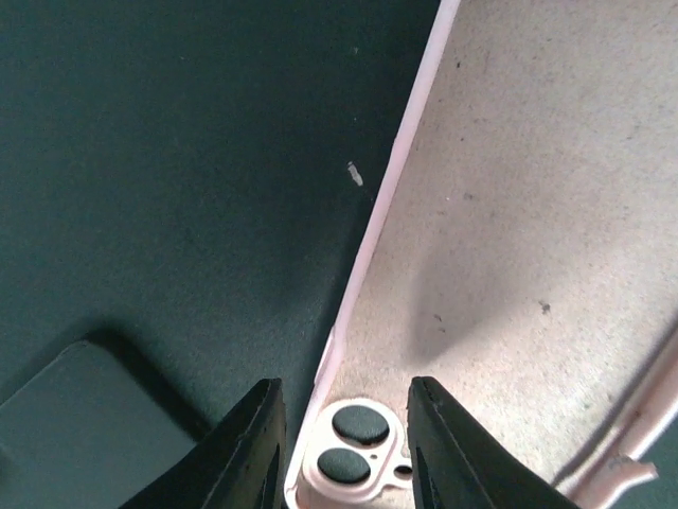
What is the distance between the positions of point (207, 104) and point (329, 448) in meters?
0.099

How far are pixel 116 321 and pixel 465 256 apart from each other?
10.3 cm

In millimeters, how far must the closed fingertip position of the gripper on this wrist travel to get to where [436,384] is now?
22

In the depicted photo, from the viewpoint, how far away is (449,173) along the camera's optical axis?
3.49 inches

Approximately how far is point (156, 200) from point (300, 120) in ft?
0.147

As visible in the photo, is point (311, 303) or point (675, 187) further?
point (311, 303)

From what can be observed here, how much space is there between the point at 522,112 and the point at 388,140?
2.8 cm

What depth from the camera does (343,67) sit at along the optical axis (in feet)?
0.295

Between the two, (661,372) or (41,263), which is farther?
(41,263)

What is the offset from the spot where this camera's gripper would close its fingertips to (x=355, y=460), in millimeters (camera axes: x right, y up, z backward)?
(3, -27, -26)

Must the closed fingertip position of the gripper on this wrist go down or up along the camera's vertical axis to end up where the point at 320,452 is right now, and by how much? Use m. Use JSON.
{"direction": "down", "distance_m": 0.025}

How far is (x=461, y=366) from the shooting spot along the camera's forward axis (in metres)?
0.103

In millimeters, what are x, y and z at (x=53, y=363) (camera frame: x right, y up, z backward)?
(-90, -34, -131)

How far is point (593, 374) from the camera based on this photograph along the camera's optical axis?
0.097 m

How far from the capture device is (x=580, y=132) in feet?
0.263

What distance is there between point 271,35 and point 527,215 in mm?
68

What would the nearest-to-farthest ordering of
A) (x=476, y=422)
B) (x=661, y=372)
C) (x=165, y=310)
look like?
(x=476, y=422), (x=661, y=372), (x=165, y=310)

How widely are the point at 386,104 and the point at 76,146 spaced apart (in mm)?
81

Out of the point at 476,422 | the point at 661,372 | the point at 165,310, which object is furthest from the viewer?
the point at 165,310

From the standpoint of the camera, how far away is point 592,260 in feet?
0.289

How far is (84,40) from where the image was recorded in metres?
0.099

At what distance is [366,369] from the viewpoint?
11.0cm

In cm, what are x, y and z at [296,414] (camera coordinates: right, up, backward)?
(-1.2, -4.7, -12.3)

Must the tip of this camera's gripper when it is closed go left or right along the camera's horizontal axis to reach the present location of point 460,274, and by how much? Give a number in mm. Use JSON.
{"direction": "right", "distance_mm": 26}

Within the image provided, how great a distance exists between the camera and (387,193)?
0.095 meters

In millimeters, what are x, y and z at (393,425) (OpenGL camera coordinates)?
(16, -47, -114)
